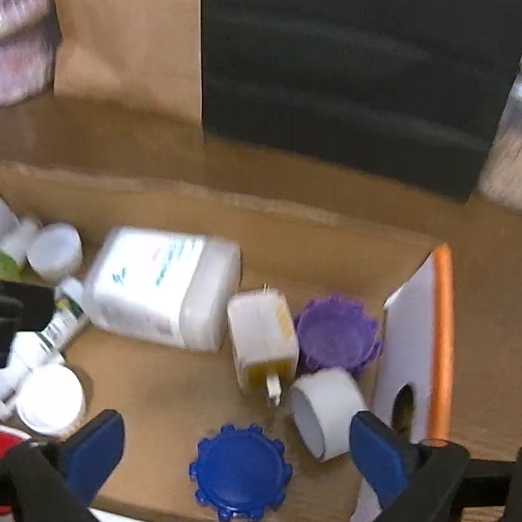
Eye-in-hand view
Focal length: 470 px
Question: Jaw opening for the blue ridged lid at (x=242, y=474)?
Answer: About 54 mm, judging by the image.

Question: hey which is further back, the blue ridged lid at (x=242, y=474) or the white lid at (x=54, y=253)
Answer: The white lid.

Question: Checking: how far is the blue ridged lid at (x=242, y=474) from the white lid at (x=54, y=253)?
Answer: That's roughly 200 mm.

